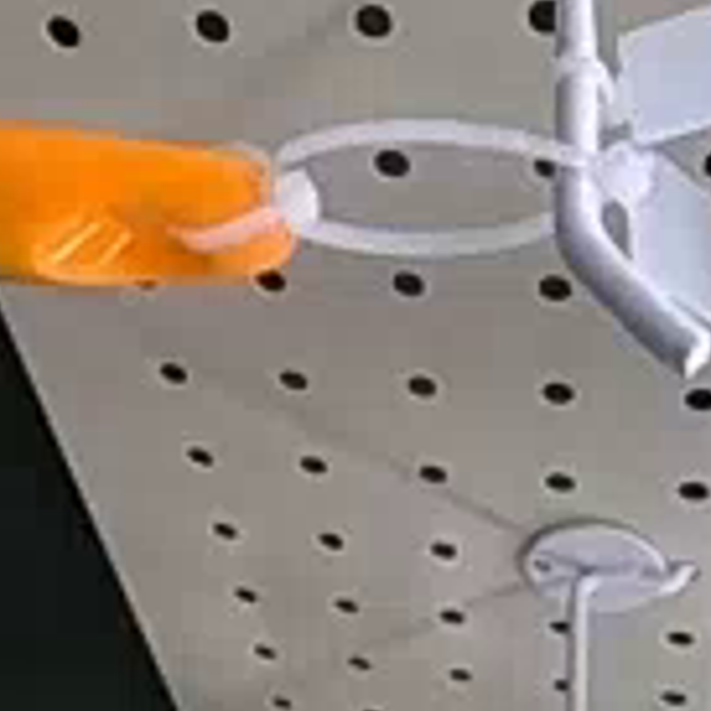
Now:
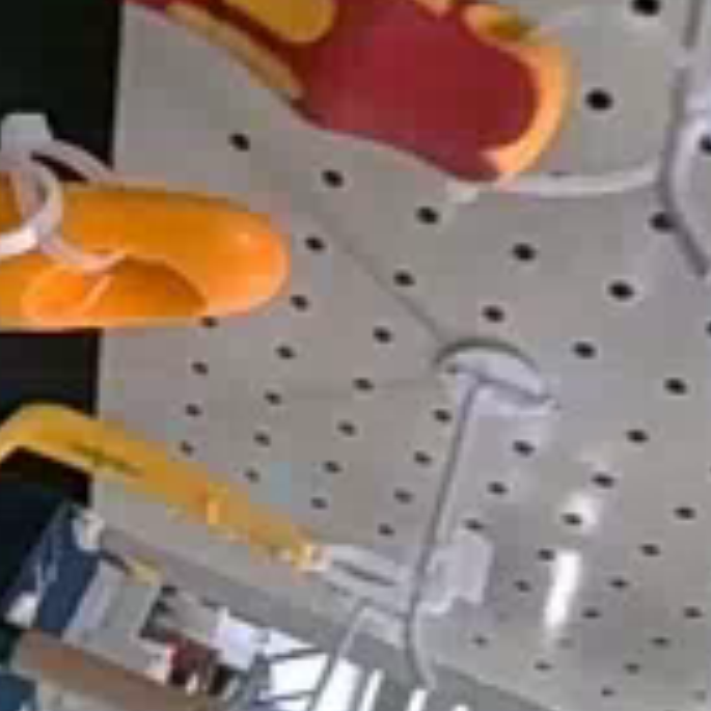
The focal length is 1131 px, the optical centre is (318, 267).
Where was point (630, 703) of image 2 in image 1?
out of view
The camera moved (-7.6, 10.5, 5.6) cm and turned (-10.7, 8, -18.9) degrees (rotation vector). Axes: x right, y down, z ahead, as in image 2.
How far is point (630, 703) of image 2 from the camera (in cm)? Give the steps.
Match in image 1: out of view, so can't triangulate
Depth by eye ~ 48.2 cm
